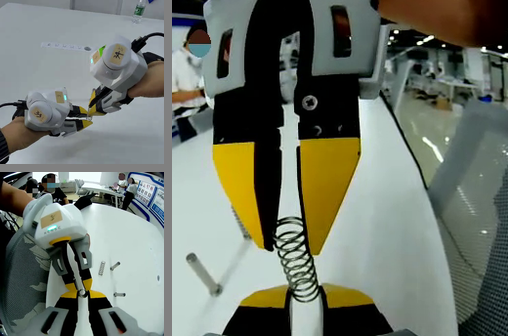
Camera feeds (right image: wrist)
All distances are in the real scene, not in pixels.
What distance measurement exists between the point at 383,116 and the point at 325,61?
792 millimetres

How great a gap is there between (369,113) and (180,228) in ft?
2.765

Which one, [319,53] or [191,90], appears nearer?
[319,53]

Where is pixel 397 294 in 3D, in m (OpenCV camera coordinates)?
(0.061, 0.116, 0.165)

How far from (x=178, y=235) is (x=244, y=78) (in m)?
0.318

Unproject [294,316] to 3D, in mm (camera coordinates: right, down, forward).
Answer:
(-35, 132, 147)

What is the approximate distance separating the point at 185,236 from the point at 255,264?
151 millimetres

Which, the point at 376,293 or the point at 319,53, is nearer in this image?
the point at 319,53

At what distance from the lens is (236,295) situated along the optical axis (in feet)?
0.536

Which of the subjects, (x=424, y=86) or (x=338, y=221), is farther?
(x=424, y=86)

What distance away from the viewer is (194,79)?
1048 millimetres

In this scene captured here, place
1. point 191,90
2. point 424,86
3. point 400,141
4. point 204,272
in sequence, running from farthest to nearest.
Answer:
point 424,86 > point 191,90 > point 400,141 > point 204,272

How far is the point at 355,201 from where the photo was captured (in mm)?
308

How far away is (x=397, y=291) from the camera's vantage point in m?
0.167

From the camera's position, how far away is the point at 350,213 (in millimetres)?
284

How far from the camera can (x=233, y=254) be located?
217 mm

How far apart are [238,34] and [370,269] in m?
0.220

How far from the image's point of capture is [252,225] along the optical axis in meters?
0.075

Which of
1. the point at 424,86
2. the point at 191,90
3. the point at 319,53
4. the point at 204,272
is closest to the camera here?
the point at 319,53

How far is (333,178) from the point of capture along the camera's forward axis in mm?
68

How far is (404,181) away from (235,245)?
0.288 metres

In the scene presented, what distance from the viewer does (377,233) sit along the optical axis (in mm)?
245

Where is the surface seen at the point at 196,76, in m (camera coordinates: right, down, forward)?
(-0.928, -0.659, 1.055)
